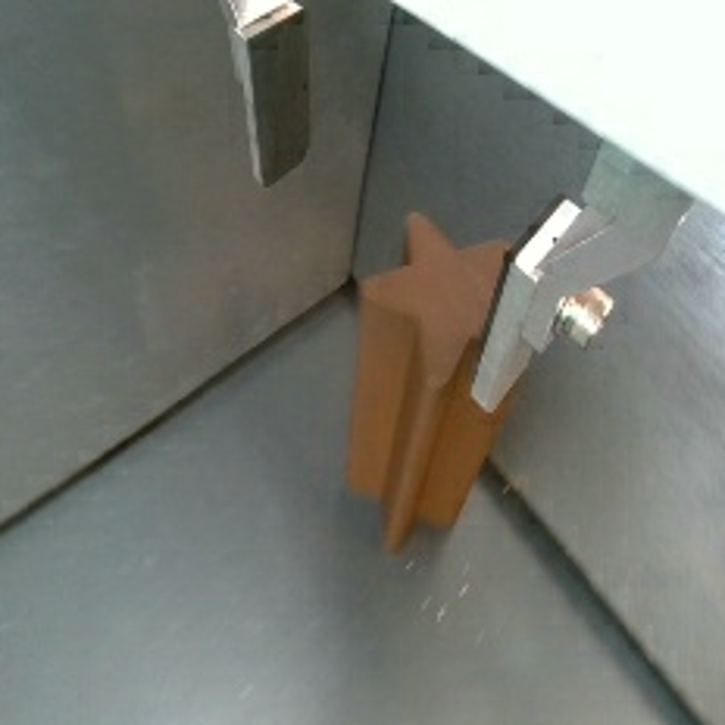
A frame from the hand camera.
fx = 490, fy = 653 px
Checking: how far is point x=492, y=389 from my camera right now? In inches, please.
The camera is 4.9 in from point x=492, y=389.
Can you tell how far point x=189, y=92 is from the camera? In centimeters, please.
Close to 22.3 cm.
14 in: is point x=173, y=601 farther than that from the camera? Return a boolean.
False
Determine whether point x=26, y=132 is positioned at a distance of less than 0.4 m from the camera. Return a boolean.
True
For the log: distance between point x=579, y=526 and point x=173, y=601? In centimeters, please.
Straight line: 17.2 cm.
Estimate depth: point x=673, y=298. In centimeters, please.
Looks like 20.2 cm.
